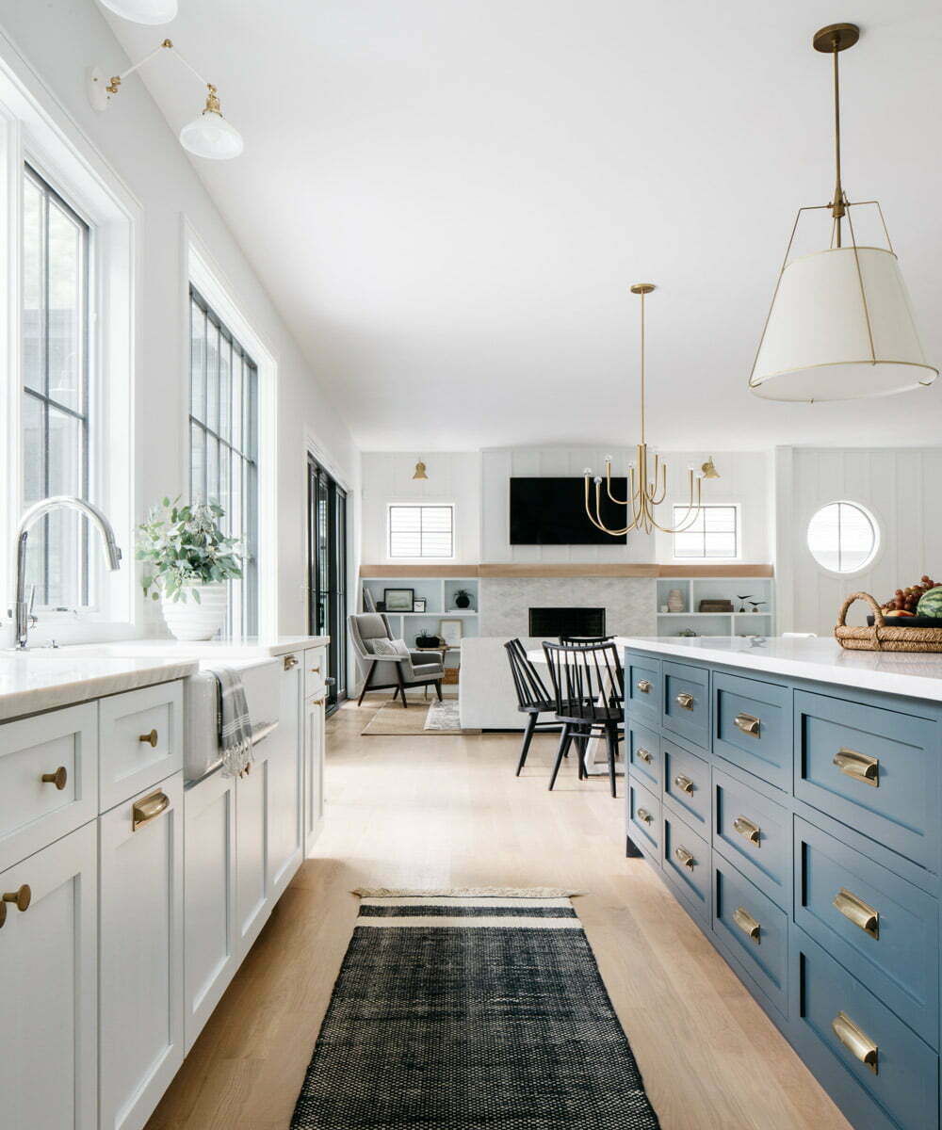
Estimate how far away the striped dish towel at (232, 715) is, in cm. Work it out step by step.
Edge pixels: (225, 667), (240, 776)
Physical size ~ 22.9 cm
Apparent size = sqrt((240 - 225)**2 + (776 - 667)**2) = 110 px
Focal length ~ 880 px
Depth = focal length * physical size / apparent size = 880 * 22.9 / 110 = 183.2 cm
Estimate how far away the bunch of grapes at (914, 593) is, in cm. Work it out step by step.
Edge pixels: (930, 577), (893, 615)
Physical size ~ 13.3 cm
Apparent size = sqrt((930 - 893)**2 + (615 - 577)**2) = 53 px
Depth = focal length * physical size / apparent size = 880 * 13.3 / 53 = 220.8 cm
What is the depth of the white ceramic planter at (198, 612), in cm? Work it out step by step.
Edge pixels: (161, 611), (227, 611)
Physical size ~ 19.5 cm
Apparent size = 227 - 161 = 66 px
Depth = focal length * physical size / apparent size = 880 * 19.5 / 66 = 260.0 cm
